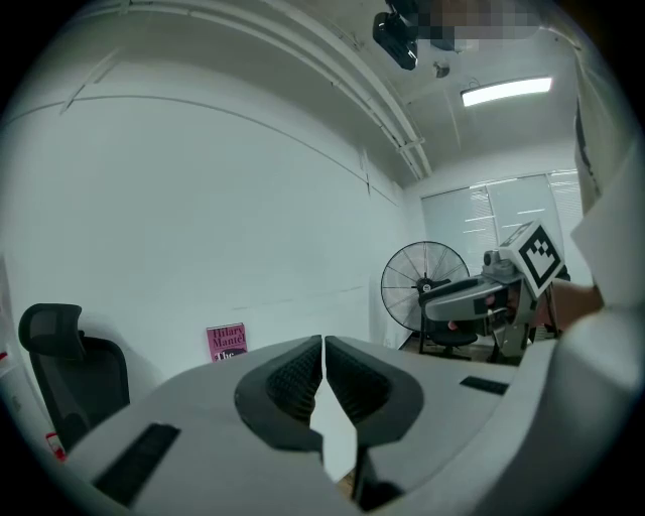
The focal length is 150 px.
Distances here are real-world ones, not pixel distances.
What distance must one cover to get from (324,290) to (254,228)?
56.6 centimetres

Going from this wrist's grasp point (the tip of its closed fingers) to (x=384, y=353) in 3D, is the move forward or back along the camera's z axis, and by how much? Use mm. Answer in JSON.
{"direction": "back", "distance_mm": 34}

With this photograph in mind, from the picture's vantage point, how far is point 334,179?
1.16m

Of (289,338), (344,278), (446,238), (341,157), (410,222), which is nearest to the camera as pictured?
(289,338)

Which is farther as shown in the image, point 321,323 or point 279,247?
point 321,323

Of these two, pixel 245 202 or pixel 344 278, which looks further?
pixel 344 278

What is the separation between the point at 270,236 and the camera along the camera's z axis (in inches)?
29.94

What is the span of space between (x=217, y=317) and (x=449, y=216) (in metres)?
2.99

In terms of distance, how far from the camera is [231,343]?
1.799 feet

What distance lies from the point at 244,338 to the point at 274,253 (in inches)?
17.03

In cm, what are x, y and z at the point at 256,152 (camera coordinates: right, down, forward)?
(-37.1, -60.6, 72.3)

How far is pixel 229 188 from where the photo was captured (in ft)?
2.05

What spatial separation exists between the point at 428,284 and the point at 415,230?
154.8 cm

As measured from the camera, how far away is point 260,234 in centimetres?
72.2

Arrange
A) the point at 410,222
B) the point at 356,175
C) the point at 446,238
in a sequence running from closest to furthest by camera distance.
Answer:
the point at 356,175, the point at 446,238, the point at 410,222

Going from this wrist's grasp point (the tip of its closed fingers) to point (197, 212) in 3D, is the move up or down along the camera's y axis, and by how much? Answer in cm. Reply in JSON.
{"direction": "up", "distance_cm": 25.3}

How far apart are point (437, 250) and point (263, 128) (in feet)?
5.09

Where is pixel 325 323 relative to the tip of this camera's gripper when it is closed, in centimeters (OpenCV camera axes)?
(1.3, 36.9, 84.4)

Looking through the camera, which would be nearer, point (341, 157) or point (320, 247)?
point (320, 247)

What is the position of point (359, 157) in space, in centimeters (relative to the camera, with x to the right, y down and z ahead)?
(43.3, -117.2, 154.1)

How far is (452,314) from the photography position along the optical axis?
0.460ft

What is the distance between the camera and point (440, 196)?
6.675 ft

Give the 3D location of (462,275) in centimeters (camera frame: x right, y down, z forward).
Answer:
(108.7, 13.0, 92.8)

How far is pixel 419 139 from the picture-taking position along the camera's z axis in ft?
4.57

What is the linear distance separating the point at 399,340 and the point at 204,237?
2354mm

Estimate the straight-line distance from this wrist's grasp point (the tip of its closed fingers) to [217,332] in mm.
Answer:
650

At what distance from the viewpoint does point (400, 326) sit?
1.86m
